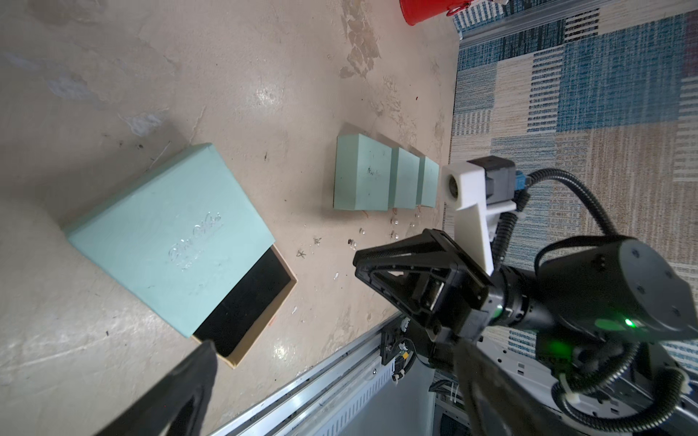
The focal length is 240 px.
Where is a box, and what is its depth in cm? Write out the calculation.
Location: (362, 165)
Edge pixels: (361, 209), (364, 136)
Apparent size = √((364 − 361)² + (209 − 136)²) = 73 px
Real size ≈ 8.7 cm
Depth = focal length × real size / apparent size = 240 × 8.7 / 73 = 28.6 cm
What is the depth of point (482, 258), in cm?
20.4
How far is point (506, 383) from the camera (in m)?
0.074
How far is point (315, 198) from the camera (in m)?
0.295
